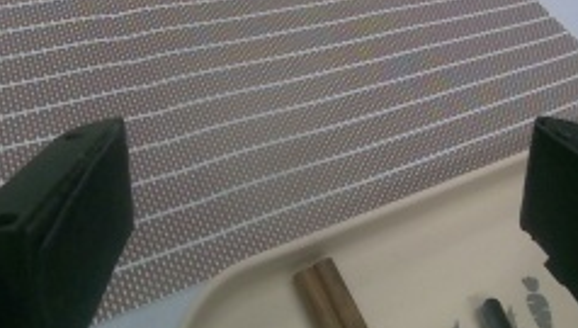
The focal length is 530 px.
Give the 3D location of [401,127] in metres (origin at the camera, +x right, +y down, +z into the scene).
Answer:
(0.046, -0.015, 0.216)

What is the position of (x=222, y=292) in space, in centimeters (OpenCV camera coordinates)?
(-1.9, 3.6, 15.4)

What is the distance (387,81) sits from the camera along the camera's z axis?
0.23m

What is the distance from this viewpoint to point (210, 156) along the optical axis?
0.611ft

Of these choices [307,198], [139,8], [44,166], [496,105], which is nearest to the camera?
[44,166]

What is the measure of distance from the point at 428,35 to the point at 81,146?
7.99 inches

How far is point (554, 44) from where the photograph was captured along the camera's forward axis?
271 millimetres

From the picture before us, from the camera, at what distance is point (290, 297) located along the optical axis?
16.3cm

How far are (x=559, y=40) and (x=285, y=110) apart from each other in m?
0.17

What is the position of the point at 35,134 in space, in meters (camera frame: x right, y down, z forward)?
(-0.085, -0.010, 0.174)

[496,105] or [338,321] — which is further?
[496,105]

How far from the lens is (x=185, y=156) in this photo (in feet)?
0.60

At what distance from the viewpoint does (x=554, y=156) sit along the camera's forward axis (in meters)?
0.09

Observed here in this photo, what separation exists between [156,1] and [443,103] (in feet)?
0.43

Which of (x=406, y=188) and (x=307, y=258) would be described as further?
(x=406, y=188)

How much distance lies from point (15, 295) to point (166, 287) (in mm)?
98

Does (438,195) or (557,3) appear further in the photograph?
(557,3)

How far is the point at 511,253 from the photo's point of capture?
0.634ft

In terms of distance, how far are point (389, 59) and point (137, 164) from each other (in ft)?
0.40

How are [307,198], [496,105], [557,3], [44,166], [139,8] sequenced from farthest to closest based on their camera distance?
[557,3]
[496,105]
[139,8]
[307,198]
[44,166]

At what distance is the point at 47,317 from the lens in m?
0.07

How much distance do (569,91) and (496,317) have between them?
5.23 inches

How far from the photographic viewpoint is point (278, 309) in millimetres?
161
